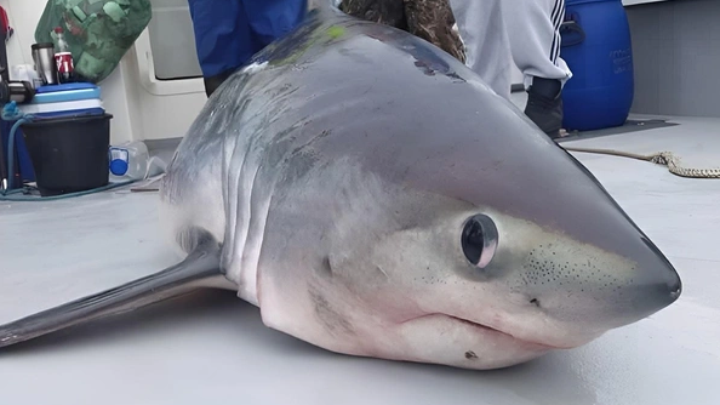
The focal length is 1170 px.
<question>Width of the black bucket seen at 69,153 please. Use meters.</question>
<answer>0.28</answer>
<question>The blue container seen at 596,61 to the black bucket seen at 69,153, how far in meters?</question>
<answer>2.22</answer>
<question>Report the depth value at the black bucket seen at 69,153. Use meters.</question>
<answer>4.22</answer>
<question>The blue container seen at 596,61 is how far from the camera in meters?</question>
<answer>4.98</answer>
